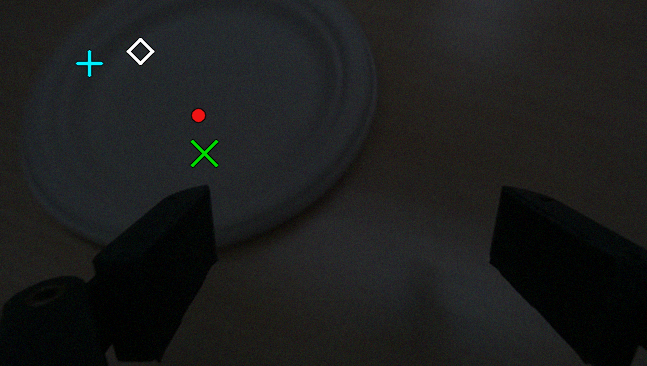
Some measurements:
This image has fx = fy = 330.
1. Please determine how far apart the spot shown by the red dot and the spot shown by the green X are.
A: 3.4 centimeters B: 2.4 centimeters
B
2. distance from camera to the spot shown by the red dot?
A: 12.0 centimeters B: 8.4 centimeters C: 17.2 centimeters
C
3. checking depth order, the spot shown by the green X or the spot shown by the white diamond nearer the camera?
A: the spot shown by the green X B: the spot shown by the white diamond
A
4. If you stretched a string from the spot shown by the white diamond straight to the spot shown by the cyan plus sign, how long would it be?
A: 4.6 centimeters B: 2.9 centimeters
B
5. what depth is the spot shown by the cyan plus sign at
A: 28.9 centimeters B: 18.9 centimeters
B
